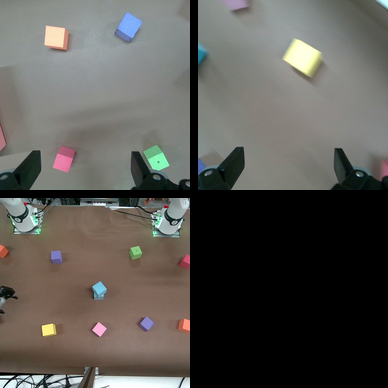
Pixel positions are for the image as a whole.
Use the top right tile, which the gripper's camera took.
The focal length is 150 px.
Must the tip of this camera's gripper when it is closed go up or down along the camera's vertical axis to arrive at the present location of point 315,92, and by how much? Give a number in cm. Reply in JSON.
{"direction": "up", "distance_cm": 6.7}

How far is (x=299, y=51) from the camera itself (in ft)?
1.17

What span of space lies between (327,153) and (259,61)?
32.5 cm

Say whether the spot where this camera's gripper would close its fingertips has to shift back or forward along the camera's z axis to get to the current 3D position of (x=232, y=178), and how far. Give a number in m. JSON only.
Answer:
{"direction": "back", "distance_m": 0.038}

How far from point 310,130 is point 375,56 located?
25.7cm

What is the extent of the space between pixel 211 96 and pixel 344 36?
43.8 cm

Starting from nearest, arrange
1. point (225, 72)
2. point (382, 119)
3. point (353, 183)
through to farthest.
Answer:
1. point (353, 183)
2. point (382, 119)
3. point (225, 72)

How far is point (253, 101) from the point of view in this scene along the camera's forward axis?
1.512 ft

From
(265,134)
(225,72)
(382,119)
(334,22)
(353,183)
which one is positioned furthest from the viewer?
(225,72)

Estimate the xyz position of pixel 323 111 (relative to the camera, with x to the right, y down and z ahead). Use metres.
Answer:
(0.083, 0.045, 0.411)

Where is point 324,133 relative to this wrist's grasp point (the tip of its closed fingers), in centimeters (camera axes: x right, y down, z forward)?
(8.8, 4.3, 24.5)

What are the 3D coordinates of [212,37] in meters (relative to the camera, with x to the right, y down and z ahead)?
(-0.258, -0.186, 0.504)

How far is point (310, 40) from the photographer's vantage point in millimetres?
423

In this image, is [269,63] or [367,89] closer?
[367,89]

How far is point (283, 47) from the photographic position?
443 millimetres

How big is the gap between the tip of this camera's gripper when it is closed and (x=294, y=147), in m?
0.28

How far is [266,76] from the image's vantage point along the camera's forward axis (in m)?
0.45

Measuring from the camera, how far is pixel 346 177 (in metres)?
0.10

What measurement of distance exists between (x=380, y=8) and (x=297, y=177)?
50.2 centimetres

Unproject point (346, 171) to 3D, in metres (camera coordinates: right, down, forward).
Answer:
(0.039, 0.057, 0.111)

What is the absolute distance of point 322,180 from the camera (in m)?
0.41

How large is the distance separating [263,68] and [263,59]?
0.089ft

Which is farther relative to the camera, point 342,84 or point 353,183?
point 342,84

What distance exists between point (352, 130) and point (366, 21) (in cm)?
28.7

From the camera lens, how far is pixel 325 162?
1.334 feet

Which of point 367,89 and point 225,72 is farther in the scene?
point 225,72

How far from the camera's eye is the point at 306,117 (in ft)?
1.38
